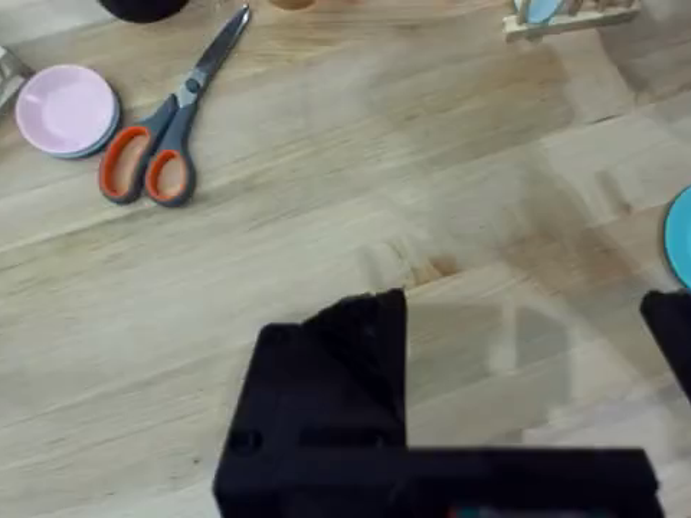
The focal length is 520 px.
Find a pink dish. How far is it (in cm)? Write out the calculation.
Location: (64, 111)
Edges: (26, 83), (110, 139)
Size in the image = √((110 − 26)² + (139 − 83)²) = 101 px
True size ≈ 8.6 cm
Depth = focal length × true size ÷ size in the image = 520 × 8.6 ÷ 101 = 44.3 cm
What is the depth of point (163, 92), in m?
0.465
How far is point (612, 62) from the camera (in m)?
0.487
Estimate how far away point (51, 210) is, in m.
0.444
